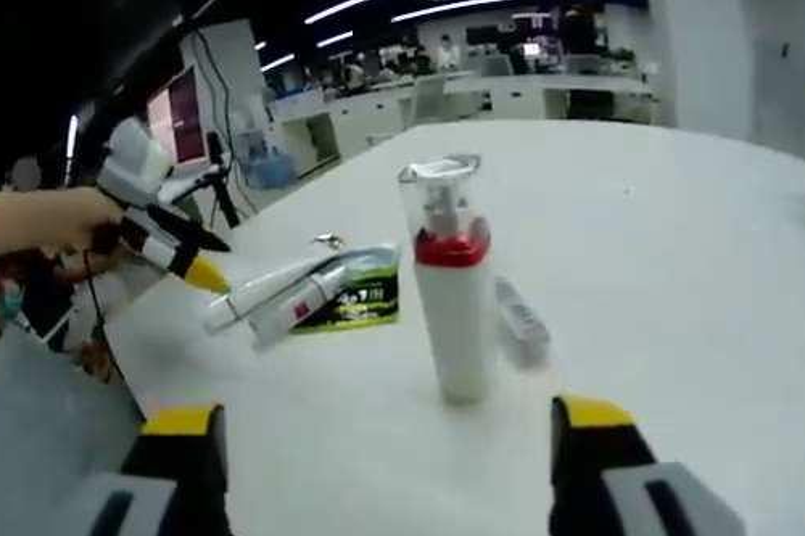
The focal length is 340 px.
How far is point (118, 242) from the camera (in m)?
0.270
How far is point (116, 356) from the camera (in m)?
0.356
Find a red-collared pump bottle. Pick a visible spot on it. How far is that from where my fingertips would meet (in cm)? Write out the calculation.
Where the fingertips would meet: pixel (415, 392), depth ≈ 12.8 cm
Red-collared pump bottle: pixel (449, 230), depth ≈ 16.7 cm
Ahead = object depth − fingertip depth = 16.7 − 12.8 = 3.9 cm
Right of the fingertips ≈ 2.0 cm
Down from the fingertips ≈ -6.7 cm
Total distance = √(ahead² + right² + down²) = √(3.9² + 2.0² + (-6.7)²) = 8.0 cm
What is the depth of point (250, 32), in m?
4.115
